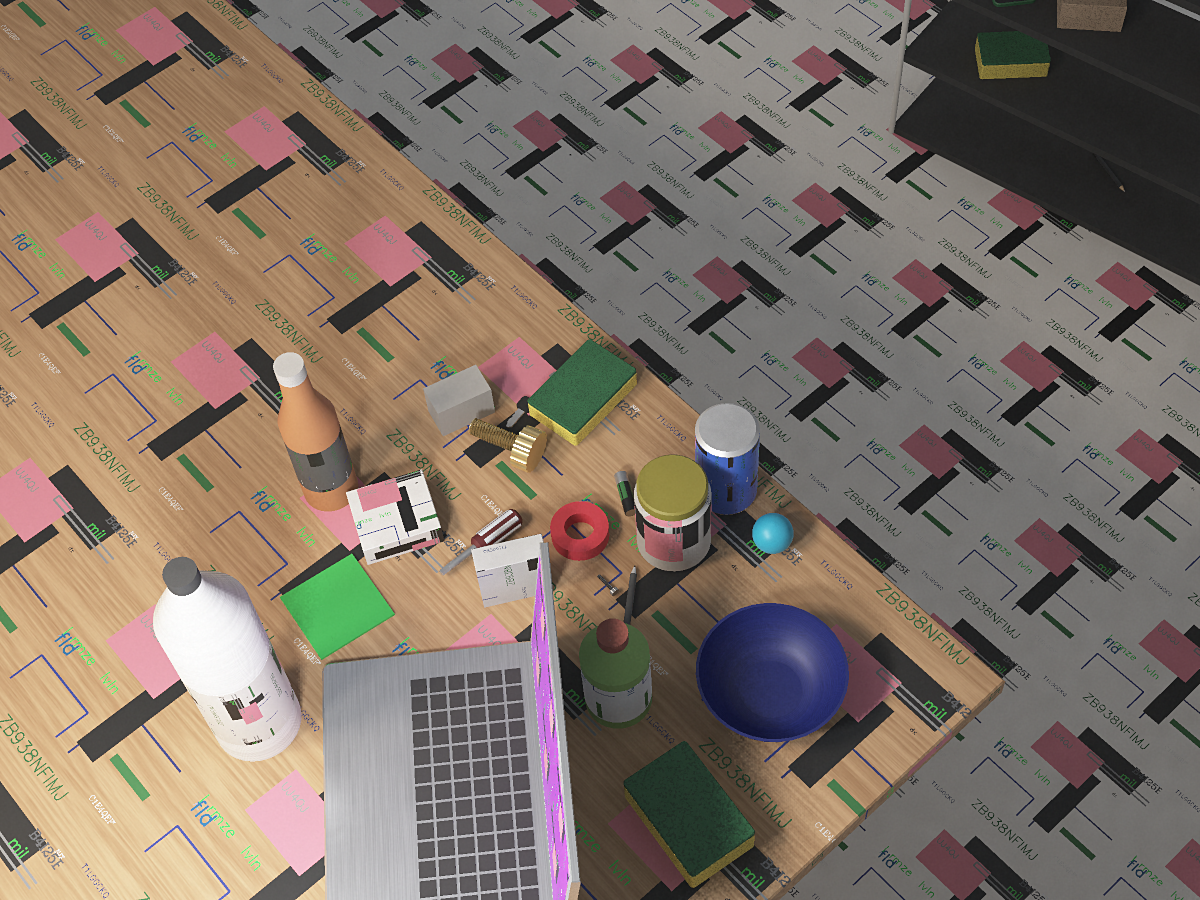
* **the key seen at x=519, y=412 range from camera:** 1.93 m
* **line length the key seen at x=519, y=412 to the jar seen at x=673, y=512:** 0.29 m
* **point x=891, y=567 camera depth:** 2.70 m
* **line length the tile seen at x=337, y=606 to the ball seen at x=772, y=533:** 0.46 m
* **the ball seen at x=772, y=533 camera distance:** 1.79 m
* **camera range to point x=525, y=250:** 3.08 m
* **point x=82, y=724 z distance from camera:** 1.76 m
